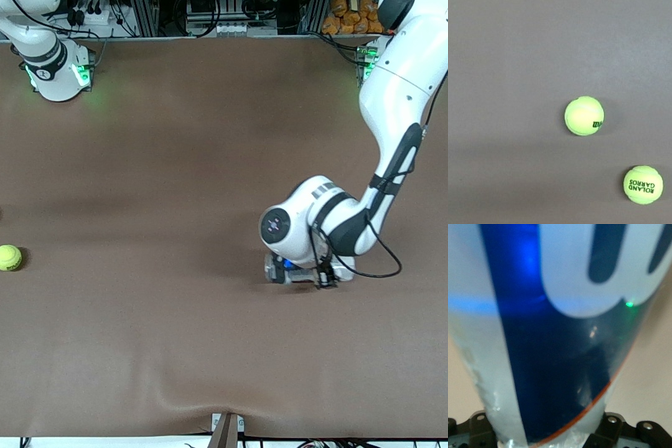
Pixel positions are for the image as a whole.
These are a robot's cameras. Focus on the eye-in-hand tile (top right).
Give me the width of the printed ball @ (643, 185), please. Report lengths in inches. Tell me briefly. 2.7 in
Range to the printed ball @ (643, 185) (inches)? Tell me briefly. That's 22.1 in.
